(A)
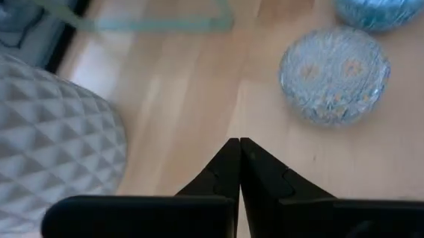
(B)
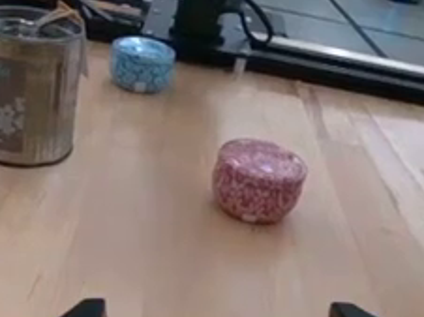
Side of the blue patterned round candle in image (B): left.
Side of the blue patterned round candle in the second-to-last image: right.
